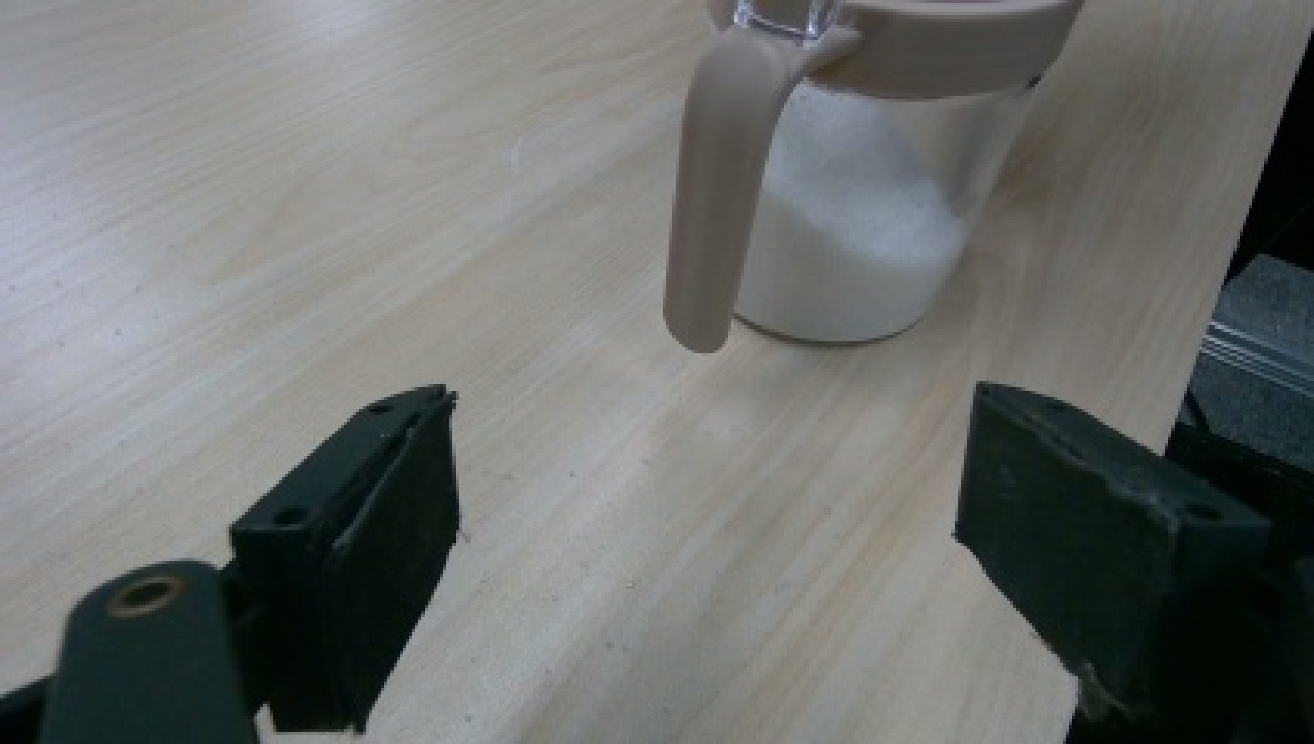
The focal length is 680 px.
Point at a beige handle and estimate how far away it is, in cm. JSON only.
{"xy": [754, 66], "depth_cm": 11.5}
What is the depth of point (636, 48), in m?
0.303
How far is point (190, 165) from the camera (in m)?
0.235
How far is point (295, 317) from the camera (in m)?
0.192
